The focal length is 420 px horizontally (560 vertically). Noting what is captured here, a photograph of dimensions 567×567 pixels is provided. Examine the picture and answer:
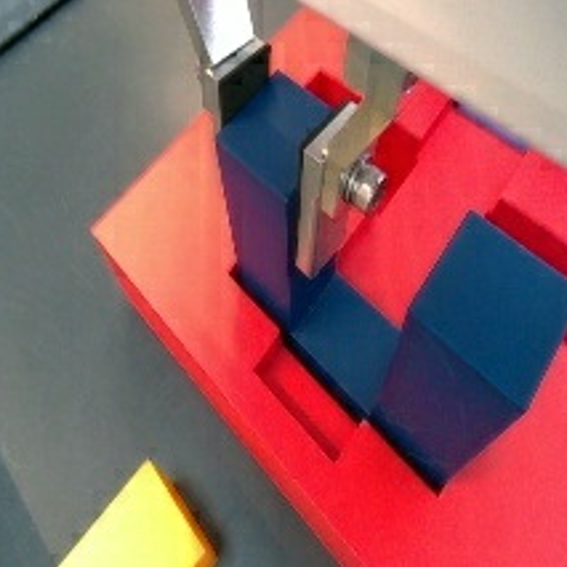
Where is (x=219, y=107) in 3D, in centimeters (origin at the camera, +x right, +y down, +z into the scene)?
(-2.1, -4.3, 13.4)

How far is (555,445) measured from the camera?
0.150 metres

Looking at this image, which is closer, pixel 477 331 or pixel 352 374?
pixel 477 331

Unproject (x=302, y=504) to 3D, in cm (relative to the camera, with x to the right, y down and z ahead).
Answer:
(0.7, 6.7, 16.6)

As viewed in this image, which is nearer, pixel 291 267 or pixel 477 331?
pixel 477 331

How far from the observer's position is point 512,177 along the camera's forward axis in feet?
0.681

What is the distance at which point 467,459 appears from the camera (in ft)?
0.429

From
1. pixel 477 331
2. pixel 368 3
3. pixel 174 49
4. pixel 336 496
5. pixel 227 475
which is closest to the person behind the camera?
pixel 368 3

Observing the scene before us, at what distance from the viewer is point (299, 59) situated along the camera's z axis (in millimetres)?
231

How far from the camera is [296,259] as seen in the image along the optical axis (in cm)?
14.7

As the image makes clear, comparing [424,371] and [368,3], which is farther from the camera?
[424,371]

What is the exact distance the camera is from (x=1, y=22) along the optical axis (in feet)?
1.068

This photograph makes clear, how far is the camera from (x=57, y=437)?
0.685ft

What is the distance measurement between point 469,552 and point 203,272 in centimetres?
12.6

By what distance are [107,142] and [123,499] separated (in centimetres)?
19.8

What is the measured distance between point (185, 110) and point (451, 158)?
181mm

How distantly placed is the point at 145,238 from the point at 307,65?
11.4cm

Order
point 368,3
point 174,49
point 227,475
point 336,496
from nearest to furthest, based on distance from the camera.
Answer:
point 368,3 < point 336,496 < point 227,475 < point 174,49

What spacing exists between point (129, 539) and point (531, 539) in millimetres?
143

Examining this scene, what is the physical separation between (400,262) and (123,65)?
0.249 metres

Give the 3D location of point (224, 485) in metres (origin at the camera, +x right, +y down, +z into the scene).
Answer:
(-0.028, 0.074, 0.199)

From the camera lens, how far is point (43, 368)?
0.224 m

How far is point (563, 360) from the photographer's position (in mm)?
161
